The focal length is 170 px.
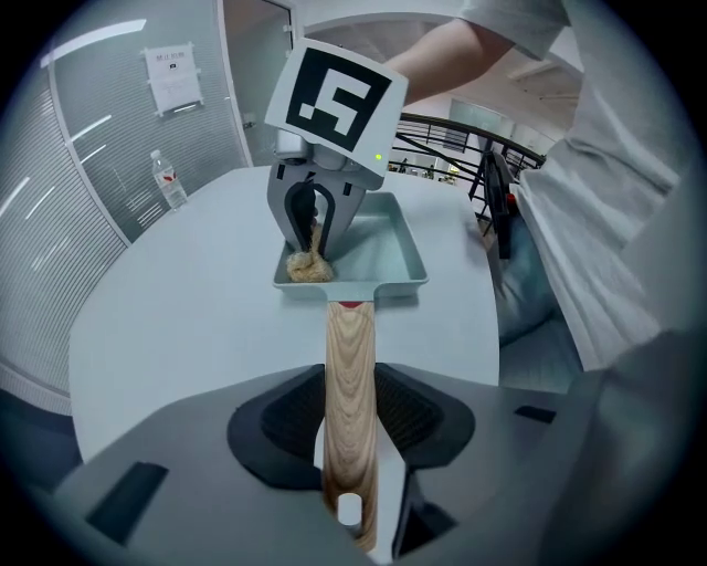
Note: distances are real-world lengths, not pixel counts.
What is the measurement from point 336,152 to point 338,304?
120mm

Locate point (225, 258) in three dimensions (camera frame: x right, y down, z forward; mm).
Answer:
(-208, -42, 241)

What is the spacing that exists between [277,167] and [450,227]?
0.302 m

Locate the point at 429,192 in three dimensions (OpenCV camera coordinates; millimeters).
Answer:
(201, -228, 366)

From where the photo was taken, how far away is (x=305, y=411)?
7.1 centimetres

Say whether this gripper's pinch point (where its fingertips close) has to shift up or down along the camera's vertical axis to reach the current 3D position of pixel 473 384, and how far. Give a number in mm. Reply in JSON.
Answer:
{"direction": "down", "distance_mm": 49}

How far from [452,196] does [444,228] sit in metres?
0.172

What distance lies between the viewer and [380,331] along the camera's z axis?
170 mm

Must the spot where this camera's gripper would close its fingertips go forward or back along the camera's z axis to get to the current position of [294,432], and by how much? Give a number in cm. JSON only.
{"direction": "back", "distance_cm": 5.1}

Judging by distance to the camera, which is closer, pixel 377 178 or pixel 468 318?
pixel 377 178

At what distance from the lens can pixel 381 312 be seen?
7.24 inches

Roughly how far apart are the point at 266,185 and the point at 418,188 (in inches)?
16.64

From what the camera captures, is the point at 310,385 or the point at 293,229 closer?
the point at 310,385

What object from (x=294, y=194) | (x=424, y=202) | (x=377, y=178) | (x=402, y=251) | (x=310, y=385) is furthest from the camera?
(x=424, y=202)

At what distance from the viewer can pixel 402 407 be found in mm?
66

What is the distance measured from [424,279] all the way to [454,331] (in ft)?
0.234

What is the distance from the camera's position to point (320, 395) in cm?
9.1

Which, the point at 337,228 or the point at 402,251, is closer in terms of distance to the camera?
the point at 337,228

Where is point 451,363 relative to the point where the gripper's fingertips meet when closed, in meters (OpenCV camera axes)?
(0.096, 0.029, 0.035)

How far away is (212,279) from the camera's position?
21.5 cm

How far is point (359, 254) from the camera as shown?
232 millimetres

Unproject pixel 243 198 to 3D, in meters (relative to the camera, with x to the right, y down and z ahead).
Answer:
(-0.284, -0.229, 0.375)

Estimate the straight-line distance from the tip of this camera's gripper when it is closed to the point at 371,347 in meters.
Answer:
0.011

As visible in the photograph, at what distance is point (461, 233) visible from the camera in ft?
0.894

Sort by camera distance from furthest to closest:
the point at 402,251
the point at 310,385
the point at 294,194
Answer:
the point at 402,251, the point at 294,194, the point at 310,385

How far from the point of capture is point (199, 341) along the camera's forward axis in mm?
156

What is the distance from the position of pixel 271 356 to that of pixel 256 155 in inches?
91.55
